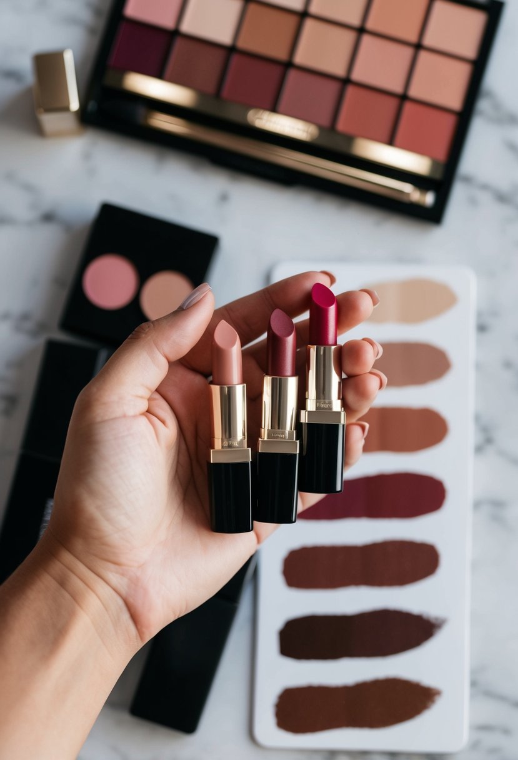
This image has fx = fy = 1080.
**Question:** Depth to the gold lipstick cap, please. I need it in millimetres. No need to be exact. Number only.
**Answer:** 459

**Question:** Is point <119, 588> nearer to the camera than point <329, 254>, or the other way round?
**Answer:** point <119, 588>

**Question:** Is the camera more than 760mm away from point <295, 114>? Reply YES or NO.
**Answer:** NO.

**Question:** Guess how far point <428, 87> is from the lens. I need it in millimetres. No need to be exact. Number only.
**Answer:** 469

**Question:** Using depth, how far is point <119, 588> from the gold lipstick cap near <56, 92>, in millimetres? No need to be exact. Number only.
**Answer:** 212

